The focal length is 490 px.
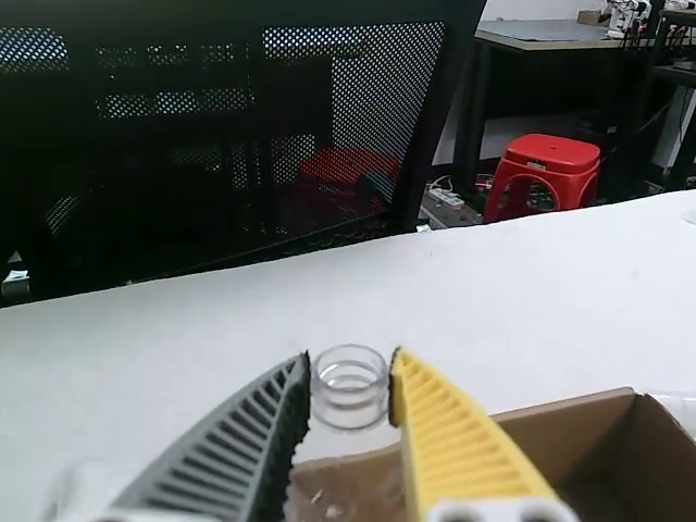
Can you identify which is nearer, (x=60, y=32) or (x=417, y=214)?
(x=60, y=32)

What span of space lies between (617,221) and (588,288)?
0.413 feet

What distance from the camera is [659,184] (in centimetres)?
208.7

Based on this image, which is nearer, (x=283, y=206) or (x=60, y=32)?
(x=60, y=32)

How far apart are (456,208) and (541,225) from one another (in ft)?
5.735

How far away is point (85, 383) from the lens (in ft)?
0.914

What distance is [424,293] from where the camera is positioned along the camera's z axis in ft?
1.159

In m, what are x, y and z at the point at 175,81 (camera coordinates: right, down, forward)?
(-0.134, -0.141, 0.383)

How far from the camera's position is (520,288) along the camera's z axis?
14.14 inches

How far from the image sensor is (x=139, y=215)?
0.472 m

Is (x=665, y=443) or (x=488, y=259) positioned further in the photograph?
(x=488, y=259)

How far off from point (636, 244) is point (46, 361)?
446mm

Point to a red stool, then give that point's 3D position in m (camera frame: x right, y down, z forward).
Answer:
(544, 175), at (0.609, -0.272, 1.532)

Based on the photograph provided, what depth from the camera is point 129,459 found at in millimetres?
237

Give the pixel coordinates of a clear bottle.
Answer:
(348,401)

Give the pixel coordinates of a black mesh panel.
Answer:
(219, 131)

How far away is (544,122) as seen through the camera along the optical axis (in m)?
2.288

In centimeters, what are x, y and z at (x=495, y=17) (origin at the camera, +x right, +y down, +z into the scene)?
(63.2, -105.4, 212.1)

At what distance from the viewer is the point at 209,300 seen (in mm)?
344

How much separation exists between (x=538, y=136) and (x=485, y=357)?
1.605 meters
